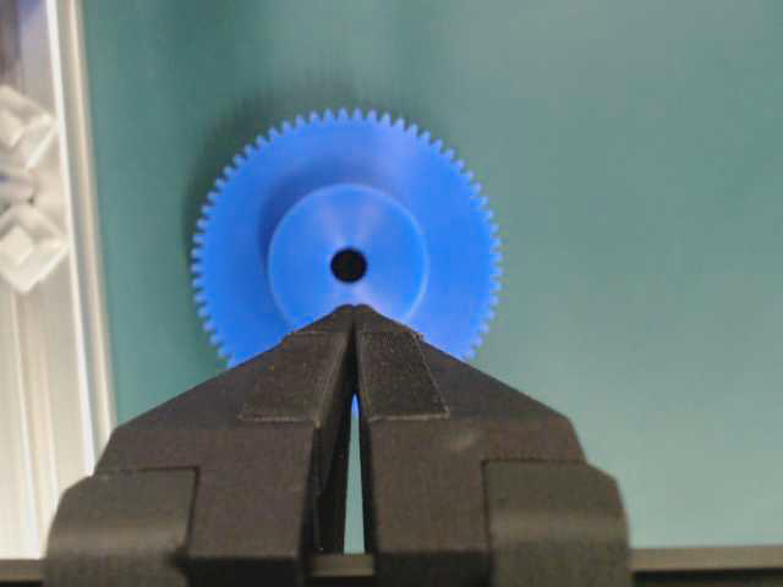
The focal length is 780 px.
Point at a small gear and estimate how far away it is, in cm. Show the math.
Position in the image: (344, 208)
Opposite edges: (195, 240), (496, 231)
Span in the image = √((496 − 195)² + (240 − 231)²) = 301 px
True span ≈ 10.0 cm
Depth = focal length × true span / span in the image = 780 × 10.0 / 301 = 25.9 cm
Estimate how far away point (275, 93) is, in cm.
27.0
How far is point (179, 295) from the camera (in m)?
0.269
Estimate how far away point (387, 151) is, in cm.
25.8
